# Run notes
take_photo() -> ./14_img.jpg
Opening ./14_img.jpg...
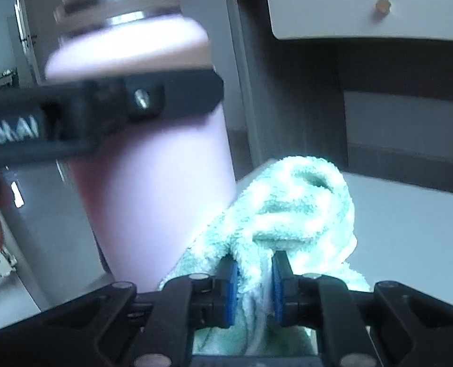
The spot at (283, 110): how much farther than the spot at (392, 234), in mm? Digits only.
830
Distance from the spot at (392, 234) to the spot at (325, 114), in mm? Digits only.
1121
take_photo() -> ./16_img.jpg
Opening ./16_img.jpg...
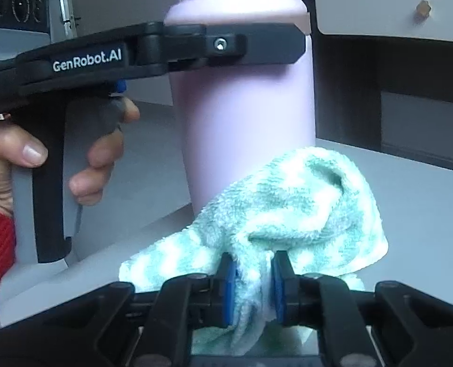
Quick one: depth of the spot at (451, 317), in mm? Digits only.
62
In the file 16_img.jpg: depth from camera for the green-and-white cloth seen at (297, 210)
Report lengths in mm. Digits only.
130
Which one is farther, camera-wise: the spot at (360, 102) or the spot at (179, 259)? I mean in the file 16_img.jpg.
spot at (360, 102)
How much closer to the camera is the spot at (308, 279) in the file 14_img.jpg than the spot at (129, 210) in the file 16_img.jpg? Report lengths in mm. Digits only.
1458
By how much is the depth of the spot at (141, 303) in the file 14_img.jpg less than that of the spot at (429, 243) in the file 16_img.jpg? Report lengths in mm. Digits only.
134
